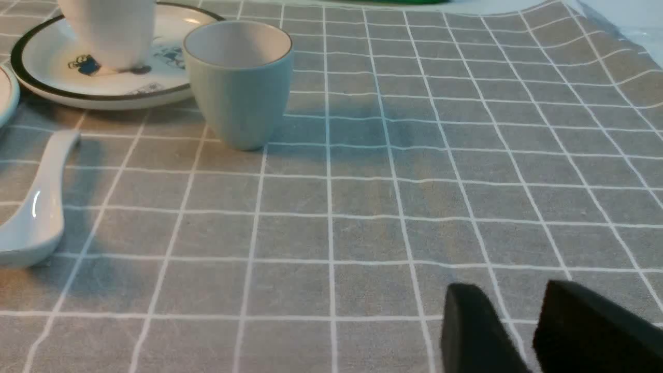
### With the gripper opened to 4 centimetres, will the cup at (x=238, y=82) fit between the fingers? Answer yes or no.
no

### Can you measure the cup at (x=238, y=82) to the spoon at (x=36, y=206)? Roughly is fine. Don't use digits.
fifteen centimetres

